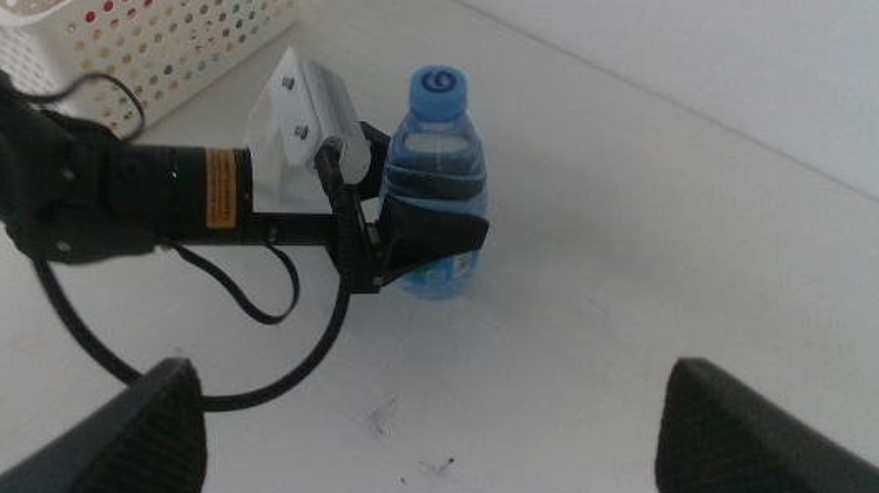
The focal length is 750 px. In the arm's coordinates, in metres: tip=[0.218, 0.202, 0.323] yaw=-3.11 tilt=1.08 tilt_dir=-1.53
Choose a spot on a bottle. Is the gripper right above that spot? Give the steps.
Bottle: pixel (434, 165)
Where the gripper would land: below the picture
Gap right in the picture ~ 0.013 m
Gap up in the picture ~ 0.251 m
Picture right, in the arm's axes = (cos(yaw), sin(yaw)) = (cos(-3.11), sin(-3.11)) = (-1.000, -0.032)
Picture up, in the arm's axes = (-sin(yaw), cos(yaw)) = (0.032, -1.000)
Move = gap right * picture right + gap up * picture up = 0.013 * (-1.000, -0.032) + 0.251 * (0.032, -1.000) = (-0.005, -0.251) m
Target = tip + move = (0.218, 0.202) + (-0.005, -0.251) = (0.213, -0.049) m
Distance to move = sqrt((-0.005)**2 + (-0.251)**2) = 0.251 m
Lined up (within 0.02 m)? 0.251 >= 0.02, so no
